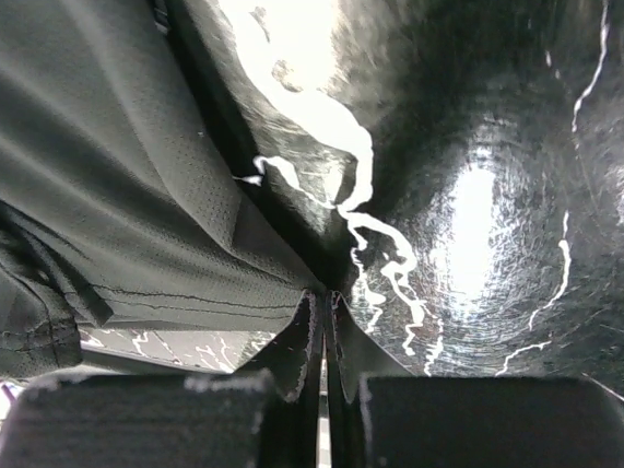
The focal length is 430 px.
### I need the depth offset of the surface at <283, 167> relative to the surface at <466, 63>, please.
A. 7 centimeters B. 26 centimeters C. 3 centimeters D. 13 centimeters
C. 3 centimeters

### I need the depth offset of the surface at <121, 185> relative to the surface at <439, 182>, please.
A. 7 centimeters B. 14 centimeters C. 4 centimeters
C. 4 centimeters

### I need the depth offset of the surface at <109, 371> relative to the surface at <244, 148>, please.
A. 20 centimeters B. 5 centimeters C. 10 centimeters
A. 20 centimeters

### How far from the surface at <121, 185> is the surface at <283, 167>?
A. 10 centimeters B. 18 centimeters C. 6 centimeters D. 30 centimeters
C. 6 centimeters

### Distance of the surface at <466, 63> relative to the surface at <244, 148>?
A. 6 centimeters B. 4 centimeters
A. 6 centimeters

### What's the distance from my viewpoint to the surface at <117, 312>?
A. 33 centimeters B. 22 centimeters C. 72 centimeters D. 49 centimeters
B. 22 centimeters

